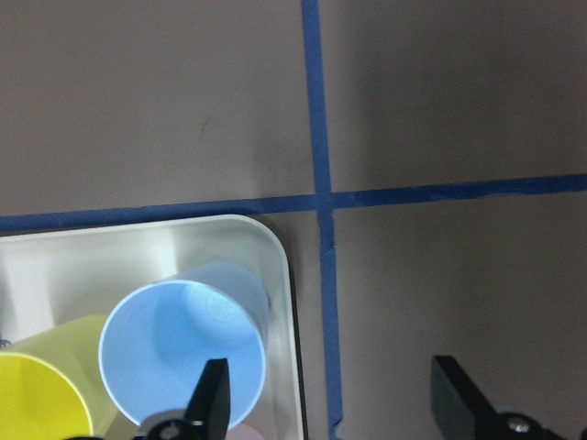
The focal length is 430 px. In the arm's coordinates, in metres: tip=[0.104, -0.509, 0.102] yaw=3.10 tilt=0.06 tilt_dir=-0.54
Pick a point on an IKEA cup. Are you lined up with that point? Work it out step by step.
IKEA cup: pixel (190, 318)
Going straight down, the gripper lands at: (326, 297)
Gap right in the image ≈ -0.086 m
Gap up in the image ≈ -0.011 m
Image right, in the arm's axes = (cos(yaw), sin(yaw)) = (cos(3.10), sin(3.10)) = (-0.999, 0.042)
Image up, in the arm's axes = (-sin(yaw), cos(yaw)) = (-0.042, -0.999)
Move = gap right × image right + gap up × image up = -0.086 × (-0.999, 0.042) + (-0.011) × (-0.042, -0.999) = (0.086, 0.007) m
Goal = tip + move = (0.104, -0.509) + (0.086, 0.007) = (0.190, -0.502) m
Length of the move = √(0.086² + 0.007²) = 0.086 m
Lined up (within 0.02 m)? 0.086 ≥ 0.02, so no
